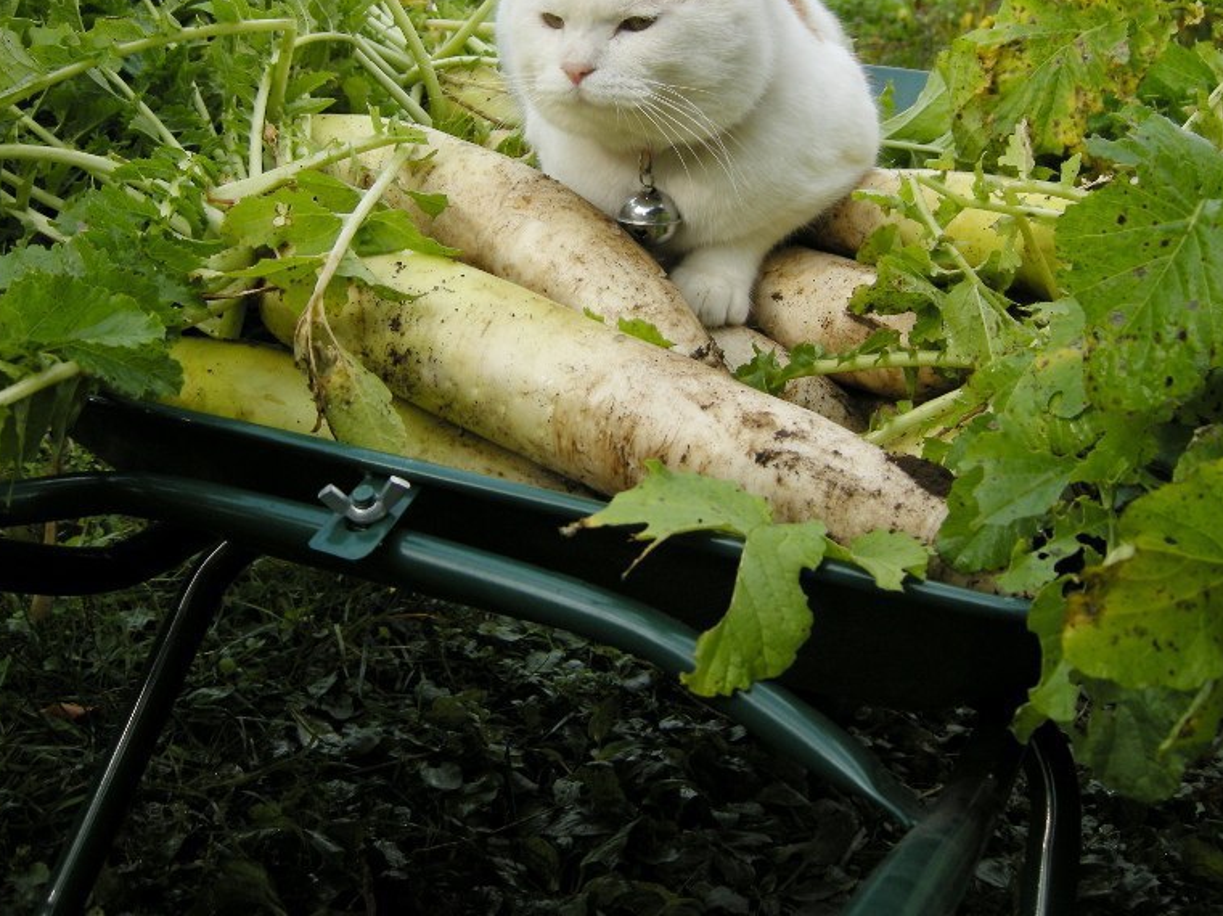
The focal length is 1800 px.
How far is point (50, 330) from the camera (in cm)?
78.5
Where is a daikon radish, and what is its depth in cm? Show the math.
Location: (603, 396)
Endpoints: (269, 298), (939, 515)
Size in pixels = sqrt((939 - 269)**2 + (515 - 298)**2) = 704 px
True size ~ 35.6 cm
Depth = focal length * true size / size in pixels = 1800 * 35.6 / 704 = 91.0 cm
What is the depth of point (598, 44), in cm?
107.4
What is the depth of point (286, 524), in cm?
79.8
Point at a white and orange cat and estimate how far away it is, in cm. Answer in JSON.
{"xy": [682, 73], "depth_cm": 107.3}
